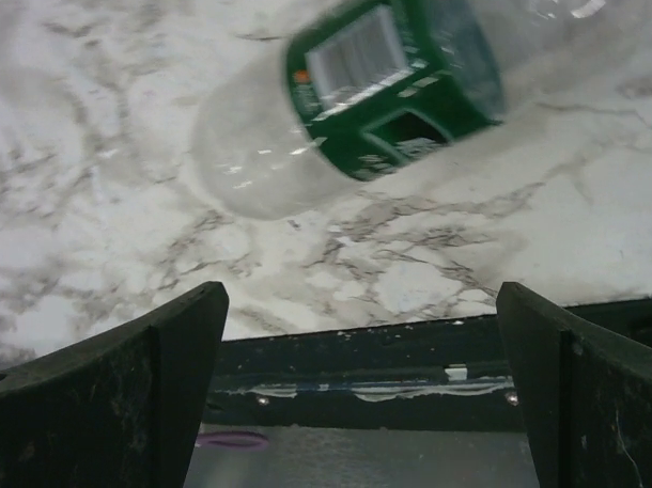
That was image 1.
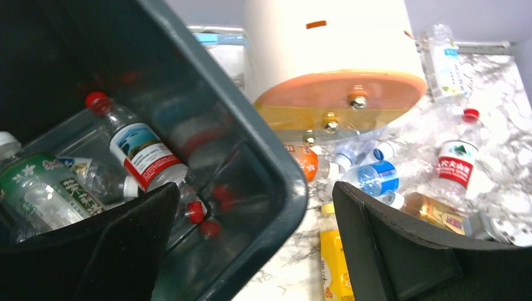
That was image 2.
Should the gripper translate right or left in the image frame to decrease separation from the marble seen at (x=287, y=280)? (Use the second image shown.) right
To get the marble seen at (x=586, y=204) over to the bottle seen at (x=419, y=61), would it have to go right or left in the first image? left
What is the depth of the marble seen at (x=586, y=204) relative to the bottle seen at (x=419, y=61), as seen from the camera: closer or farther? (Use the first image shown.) farther
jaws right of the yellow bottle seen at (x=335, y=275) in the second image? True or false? false
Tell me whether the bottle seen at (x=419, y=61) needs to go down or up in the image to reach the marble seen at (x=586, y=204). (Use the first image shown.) down
